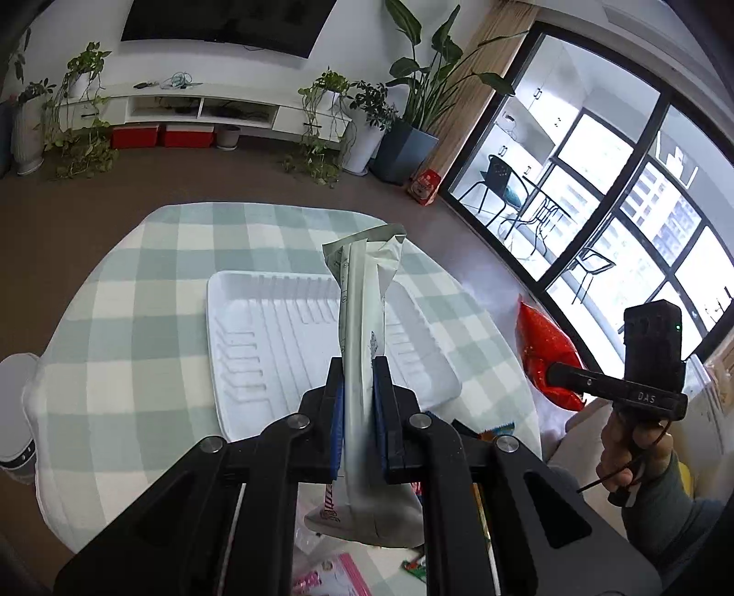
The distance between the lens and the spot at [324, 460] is 0.07 m.
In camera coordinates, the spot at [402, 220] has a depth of 2.02 m.
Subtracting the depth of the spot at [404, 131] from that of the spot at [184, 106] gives -0.71 m.
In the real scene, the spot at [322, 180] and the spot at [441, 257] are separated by 0.99 m, point to point.
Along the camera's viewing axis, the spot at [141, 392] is 0.20 m out.
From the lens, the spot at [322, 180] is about 1.88 m away.
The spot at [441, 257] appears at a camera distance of 1.86 m.
